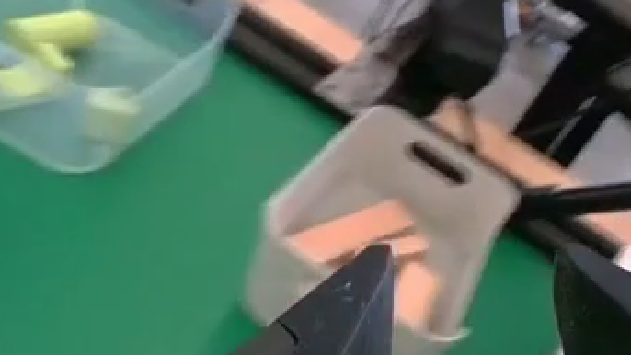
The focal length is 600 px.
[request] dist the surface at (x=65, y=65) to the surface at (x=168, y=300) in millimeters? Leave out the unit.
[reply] 204
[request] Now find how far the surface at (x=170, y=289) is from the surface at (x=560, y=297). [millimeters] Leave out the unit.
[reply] 329
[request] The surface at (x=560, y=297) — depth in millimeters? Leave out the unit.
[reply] 96
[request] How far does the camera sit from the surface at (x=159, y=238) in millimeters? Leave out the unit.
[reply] 420
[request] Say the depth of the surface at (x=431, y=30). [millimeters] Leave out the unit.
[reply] 515
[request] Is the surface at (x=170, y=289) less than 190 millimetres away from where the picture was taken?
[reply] no
